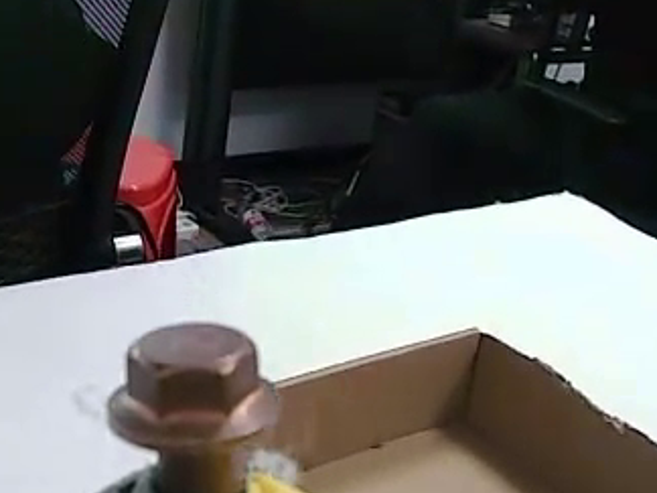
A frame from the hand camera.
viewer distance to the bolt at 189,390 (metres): 0.11
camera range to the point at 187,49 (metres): 2.40
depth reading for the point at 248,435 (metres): 0.11
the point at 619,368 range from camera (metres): 0.67
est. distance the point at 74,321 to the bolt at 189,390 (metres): 0.43
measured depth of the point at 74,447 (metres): 0.42
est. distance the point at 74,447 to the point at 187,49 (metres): 2.08
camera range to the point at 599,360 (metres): 0.68
